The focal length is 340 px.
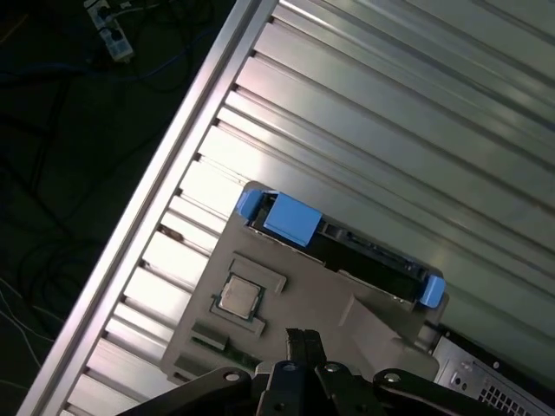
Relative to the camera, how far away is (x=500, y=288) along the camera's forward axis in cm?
34.9

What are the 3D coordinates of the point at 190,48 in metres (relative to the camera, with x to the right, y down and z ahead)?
(-0.296, -0.560, 1.159)

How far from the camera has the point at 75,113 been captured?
1.138 m

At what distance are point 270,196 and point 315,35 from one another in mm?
233

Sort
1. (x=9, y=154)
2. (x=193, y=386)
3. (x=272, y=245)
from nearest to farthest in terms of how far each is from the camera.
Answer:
(x=193, y=386), (x=272, y=245), (x=9, y=154)

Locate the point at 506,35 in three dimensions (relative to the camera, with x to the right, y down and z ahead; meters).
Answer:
(0.239, -0.184, 0.354)

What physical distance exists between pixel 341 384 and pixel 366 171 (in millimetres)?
274

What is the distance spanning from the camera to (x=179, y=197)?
0.343 m

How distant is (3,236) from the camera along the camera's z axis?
1139 millimetres

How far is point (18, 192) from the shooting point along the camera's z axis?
1.135 meters

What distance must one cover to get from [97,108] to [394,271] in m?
1.224

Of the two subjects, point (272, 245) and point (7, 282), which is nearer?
point (272, 245)

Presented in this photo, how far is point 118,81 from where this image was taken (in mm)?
1147

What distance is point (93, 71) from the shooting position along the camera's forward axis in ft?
3.706

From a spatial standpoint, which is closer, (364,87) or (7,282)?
(364,87)

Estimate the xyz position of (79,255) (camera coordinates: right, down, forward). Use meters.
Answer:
(-0.666, 0.144, 1.142)

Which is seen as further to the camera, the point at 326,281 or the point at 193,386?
the point at 326,281

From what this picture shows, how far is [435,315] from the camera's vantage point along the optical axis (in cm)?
30.3

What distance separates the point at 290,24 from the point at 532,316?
0.390 m

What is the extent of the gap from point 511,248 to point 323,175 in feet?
0.685

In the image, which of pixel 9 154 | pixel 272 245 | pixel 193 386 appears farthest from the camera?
pixel 9 154

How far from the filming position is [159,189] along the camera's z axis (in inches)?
13.67

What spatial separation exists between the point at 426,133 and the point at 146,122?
101.8cm
